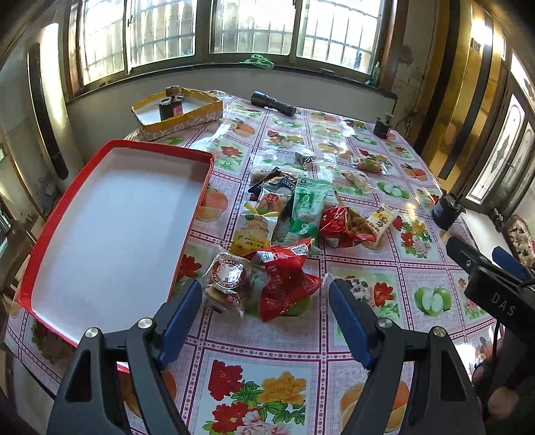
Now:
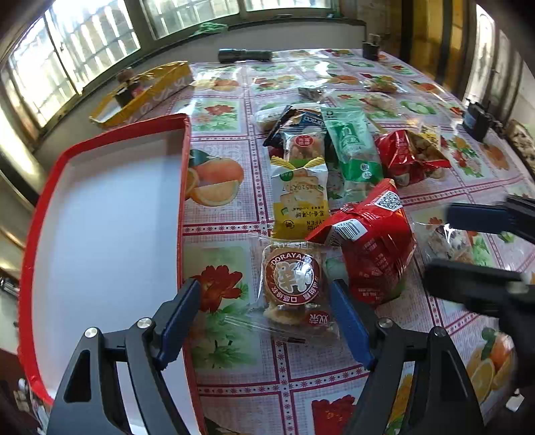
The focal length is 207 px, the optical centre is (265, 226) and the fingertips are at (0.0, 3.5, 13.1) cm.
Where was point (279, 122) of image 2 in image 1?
[265, 178]
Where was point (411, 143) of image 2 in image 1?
[348, 217]
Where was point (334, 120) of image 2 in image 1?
[303, 188]
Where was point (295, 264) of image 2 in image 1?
[232, 267]
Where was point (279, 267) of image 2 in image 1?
[222, 265]
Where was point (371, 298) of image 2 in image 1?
[271, 306]
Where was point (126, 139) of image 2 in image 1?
[163, 153]
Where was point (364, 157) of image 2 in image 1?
[308, 219]
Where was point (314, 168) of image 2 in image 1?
[268, 218]
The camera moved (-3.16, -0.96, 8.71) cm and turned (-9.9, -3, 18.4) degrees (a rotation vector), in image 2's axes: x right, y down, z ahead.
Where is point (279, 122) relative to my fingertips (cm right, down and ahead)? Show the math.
Same point in image 1: (265, 178)
Lens distortion: too large to triangulate
Depth ≈ 20.5 cm
Right of the camera ≈ 1.6 cm
Down from the camera ≈ -11.3 cm
Offset = (right, down, depth) - fingertips = (1.6, -11.3, 20.5) - (0.0, 3.5, 13.1) = (1.6, -14.8, 7.4) cm
Between the fingers? no
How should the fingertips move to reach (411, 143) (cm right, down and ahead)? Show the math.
Same point in image 1: (348, 217)
Lens distortion: too large to triangulate
Depth ≈ 14.2 cm
Right of the camera ≈ 13.3 cm
Down from the camera ≈ -7.6 cm
Offset = (right, down, depth) - fingertips = (13.3, -7.6, 14.2) - (0.0, 3.5, 13.1) = (13.3, -11.1, 1.1) cm
Between the fingers? no
